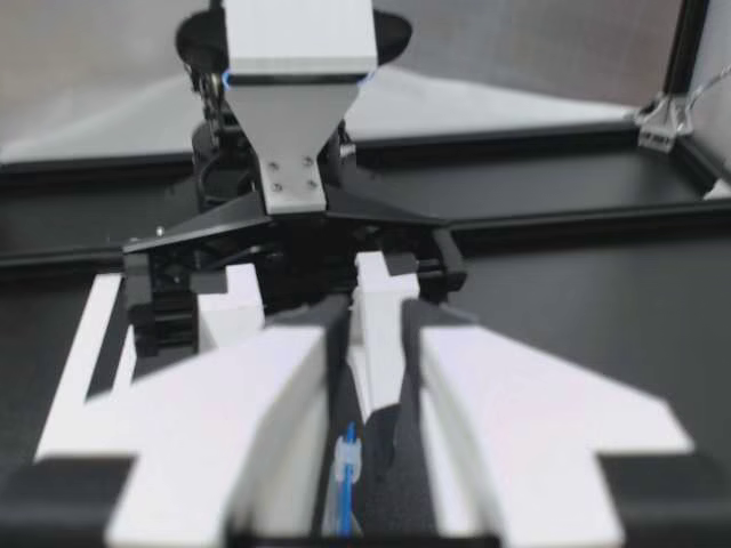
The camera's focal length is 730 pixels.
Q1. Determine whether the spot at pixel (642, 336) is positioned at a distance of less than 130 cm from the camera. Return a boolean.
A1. true

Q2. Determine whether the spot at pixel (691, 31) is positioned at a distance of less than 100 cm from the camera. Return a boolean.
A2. true

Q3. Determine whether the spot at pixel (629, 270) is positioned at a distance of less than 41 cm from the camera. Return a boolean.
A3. false

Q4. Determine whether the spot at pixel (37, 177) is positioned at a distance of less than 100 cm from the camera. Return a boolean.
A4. true

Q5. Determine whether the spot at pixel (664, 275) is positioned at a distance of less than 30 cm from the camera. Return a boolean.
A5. false

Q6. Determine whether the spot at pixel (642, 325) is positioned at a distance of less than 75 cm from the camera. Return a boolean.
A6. true

